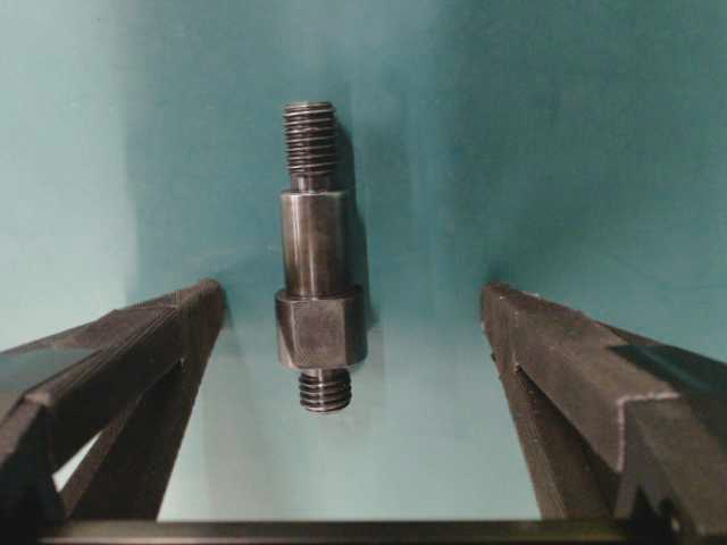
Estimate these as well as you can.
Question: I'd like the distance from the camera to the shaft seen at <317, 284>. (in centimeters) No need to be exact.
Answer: 15

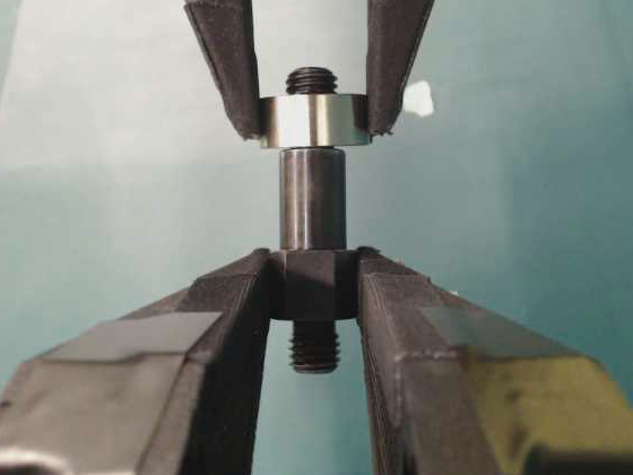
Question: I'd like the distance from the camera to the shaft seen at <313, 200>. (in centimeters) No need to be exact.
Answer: 16

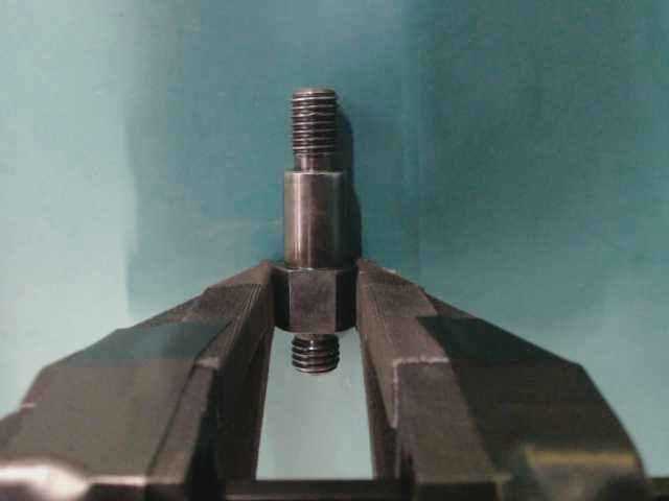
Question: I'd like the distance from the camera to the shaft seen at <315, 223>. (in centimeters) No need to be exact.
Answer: 16

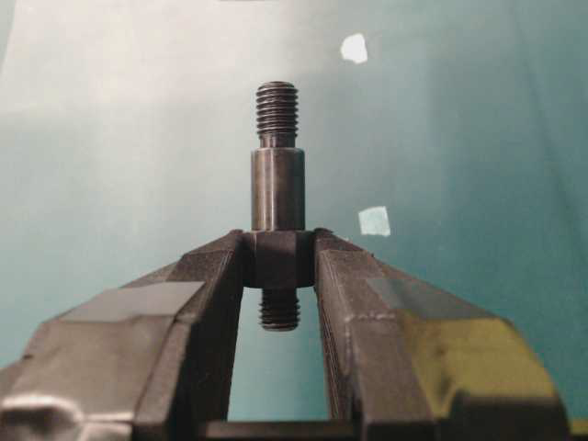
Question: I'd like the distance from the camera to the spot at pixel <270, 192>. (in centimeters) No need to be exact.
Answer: 16

